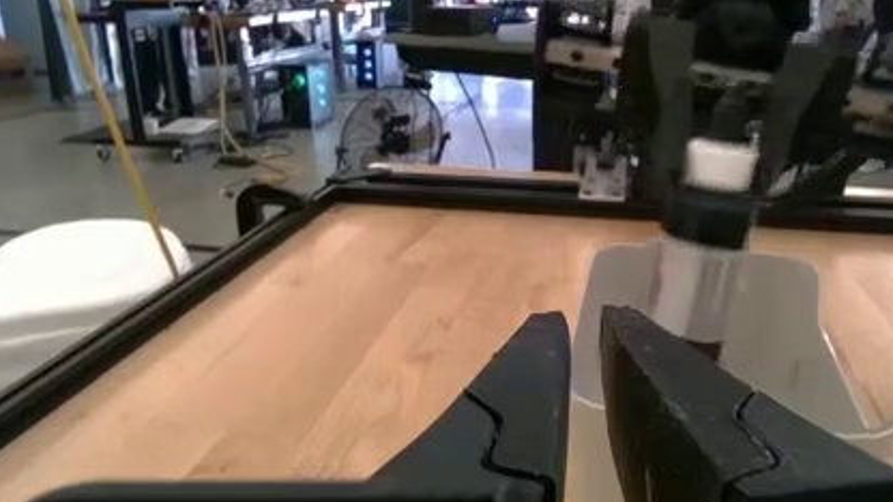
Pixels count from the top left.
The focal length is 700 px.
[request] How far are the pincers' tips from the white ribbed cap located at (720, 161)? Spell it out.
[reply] Seven inches
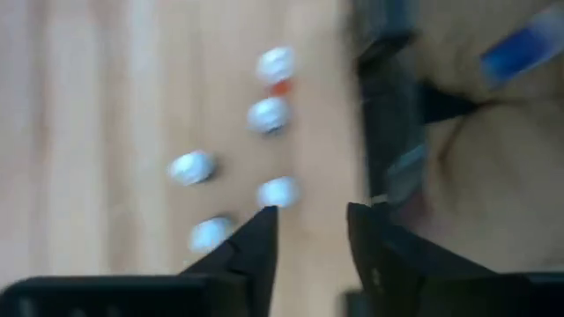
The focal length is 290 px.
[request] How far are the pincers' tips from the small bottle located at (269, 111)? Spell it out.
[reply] Three inches
